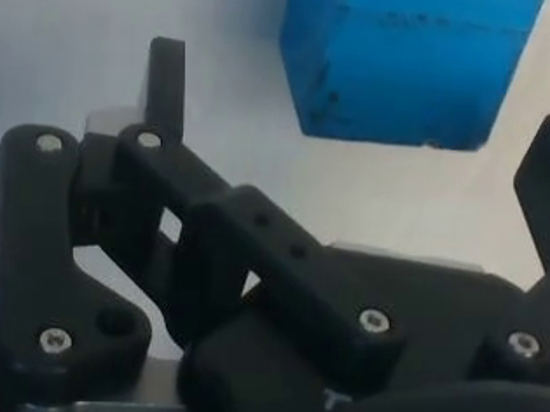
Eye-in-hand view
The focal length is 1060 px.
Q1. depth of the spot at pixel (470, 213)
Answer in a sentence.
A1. The camera is separated from the spot at pixel (470, 213) by 36.1 centimetres.

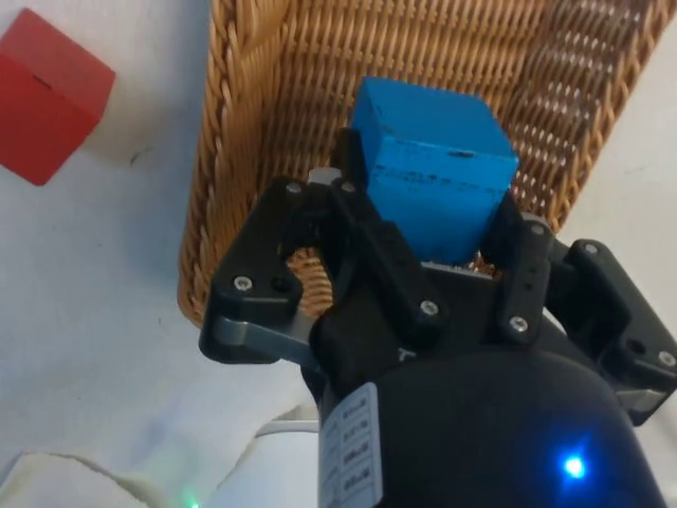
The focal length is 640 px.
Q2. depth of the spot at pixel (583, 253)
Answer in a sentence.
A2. The camera is separated from the spot at pixel (583, 253) by 18.4 centimetres.

